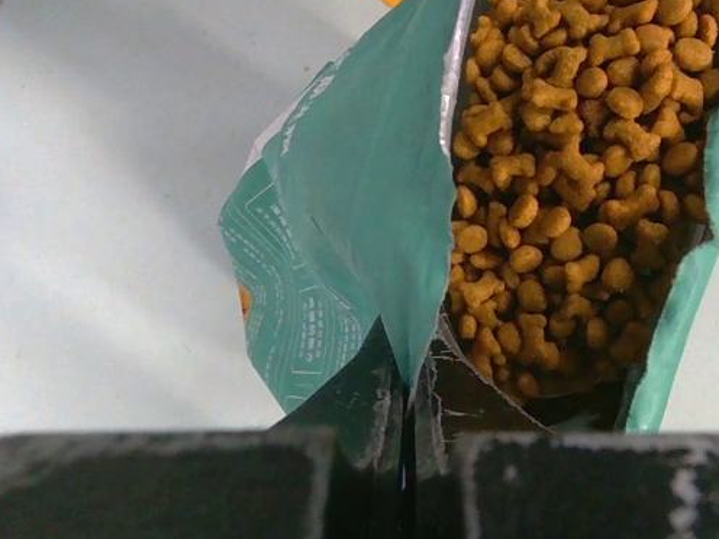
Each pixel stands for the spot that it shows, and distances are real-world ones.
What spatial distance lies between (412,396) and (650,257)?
5.7 centimetres

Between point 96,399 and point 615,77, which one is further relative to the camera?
point 96,399

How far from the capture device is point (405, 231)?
0.340 feet

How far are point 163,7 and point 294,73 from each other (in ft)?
0.395

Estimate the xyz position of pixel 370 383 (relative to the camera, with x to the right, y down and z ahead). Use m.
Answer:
(0.002, 0.017, 0.096)

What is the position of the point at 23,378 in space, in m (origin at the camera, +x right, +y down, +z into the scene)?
(-0.265, 0.086, 0.527)

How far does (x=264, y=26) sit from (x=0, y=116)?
0.761 ft

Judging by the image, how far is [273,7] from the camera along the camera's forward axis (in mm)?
466

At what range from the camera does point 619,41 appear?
0.112 m

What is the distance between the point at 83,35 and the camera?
0.505m

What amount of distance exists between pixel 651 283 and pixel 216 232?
40.3 cm

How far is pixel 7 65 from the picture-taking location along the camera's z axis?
0.522 m

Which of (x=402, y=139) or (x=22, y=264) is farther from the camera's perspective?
(x=22, y=264)

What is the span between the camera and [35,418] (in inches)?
20.69

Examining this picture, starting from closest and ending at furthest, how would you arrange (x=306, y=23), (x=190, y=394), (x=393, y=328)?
(x=393, y=328) → (x=306, y=23) → (x=190, y=394)

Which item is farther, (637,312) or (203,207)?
(203,207)

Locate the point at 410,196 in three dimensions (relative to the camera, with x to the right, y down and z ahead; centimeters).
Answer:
(0.9, -1.2, 10.3)

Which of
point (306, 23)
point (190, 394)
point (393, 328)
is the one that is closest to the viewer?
point (393, 328)

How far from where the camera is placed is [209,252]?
484 millimetres

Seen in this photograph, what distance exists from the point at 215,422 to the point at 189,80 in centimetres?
26.1

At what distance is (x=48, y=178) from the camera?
0.516 m

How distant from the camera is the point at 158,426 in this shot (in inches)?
19.68

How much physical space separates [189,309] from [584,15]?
420 mm
